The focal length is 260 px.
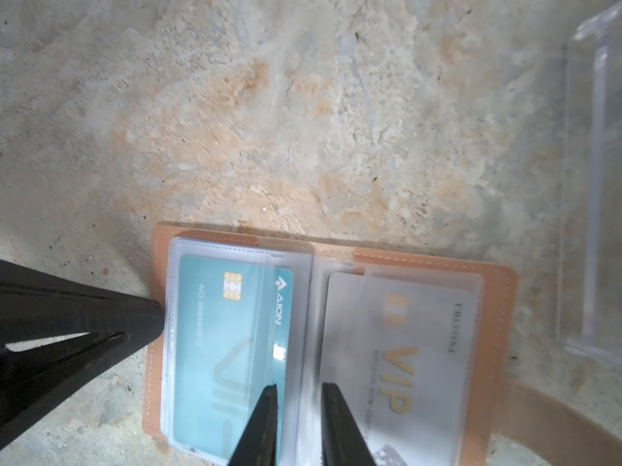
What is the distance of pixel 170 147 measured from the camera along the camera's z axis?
0.133 m

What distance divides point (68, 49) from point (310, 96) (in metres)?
0.143

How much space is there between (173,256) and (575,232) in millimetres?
171

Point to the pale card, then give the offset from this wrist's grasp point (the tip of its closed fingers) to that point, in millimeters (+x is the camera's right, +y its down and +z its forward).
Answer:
[403,343], offset (43, -11, 20)

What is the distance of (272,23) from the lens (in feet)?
0.399

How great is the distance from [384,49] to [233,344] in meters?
0.141

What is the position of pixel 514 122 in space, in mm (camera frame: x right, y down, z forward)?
(76, -38, 103)

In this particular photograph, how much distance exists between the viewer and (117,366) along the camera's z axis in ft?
0.472

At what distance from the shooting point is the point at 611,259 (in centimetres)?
9.7

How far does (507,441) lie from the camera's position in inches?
4.16

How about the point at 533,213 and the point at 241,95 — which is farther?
the point at 241,95

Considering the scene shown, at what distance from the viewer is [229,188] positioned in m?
0.127

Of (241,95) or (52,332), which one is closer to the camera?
(52,332)

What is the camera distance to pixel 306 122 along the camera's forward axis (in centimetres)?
11.9

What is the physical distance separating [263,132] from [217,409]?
0.433ft

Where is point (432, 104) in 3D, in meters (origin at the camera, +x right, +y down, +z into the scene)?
(0.048, -0.047, 0.109)

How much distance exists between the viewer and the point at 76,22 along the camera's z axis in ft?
0.471
